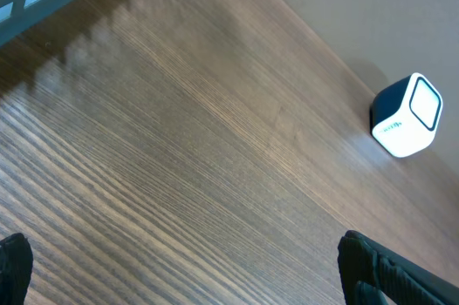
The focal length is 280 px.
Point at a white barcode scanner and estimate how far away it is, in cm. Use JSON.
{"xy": [407, 105], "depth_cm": 45.9}
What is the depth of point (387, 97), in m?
0.505
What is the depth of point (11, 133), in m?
0.184
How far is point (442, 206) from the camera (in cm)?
53.9
